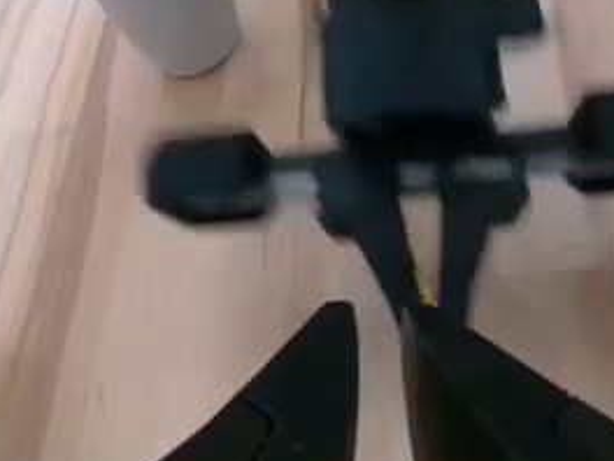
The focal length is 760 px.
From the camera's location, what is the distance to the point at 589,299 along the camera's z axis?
0.997 feet

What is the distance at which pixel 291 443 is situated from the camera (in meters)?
0.067

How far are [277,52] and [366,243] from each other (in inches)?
8.48

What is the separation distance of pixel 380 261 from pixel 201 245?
14.4 centimetres

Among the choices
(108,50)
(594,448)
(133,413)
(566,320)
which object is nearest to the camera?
(594,448)

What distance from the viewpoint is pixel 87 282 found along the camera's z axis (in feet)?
1.237

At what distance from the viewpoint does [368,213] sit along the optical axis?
24.4 cm

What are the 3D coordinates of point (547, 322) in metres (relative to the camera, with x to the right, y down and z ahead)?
(0.097, 0.037, 0.303)

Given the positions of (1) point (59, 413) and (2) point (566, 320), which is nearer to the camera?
(2) point (566, 320)

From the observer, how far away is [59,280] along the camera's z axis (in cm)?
38.3

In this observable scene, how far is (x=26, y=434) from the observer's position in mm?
340

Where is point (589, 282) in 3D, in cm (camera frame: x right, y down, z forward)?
(11.6, 2.1, 30.8)

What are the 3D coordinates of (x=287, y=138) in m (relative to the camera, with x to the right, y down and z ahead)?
(-0.010, -0.048, 0.393)

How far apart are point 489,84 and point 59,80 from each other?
0.321m

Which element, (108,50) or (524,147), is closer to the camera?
(524,147)

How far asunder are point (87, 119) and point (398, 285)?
264mm

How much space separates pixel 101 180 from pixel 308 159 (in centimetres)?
19.2

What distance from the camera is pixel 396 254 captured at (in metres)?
0.248

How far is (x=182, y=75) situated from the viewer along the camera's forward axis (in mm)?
438

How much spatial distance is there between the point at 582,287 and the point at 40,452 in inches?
9.55

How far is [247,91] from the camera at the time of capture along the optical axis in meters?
0.421

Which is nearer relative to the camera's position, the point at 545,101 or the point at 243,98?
the point at 545,101

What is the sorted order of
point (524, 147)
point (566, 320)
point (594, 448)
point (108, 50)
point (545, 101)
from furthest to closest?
point (108, 50) → point (545, 101) → point (566, 320) → point (524, 147) → point (594, 448)
